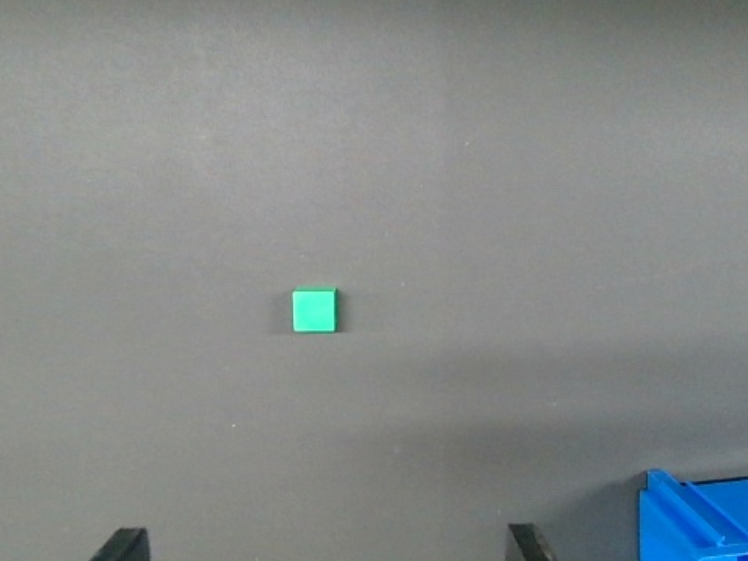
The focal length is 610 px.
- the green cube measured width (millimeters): 39
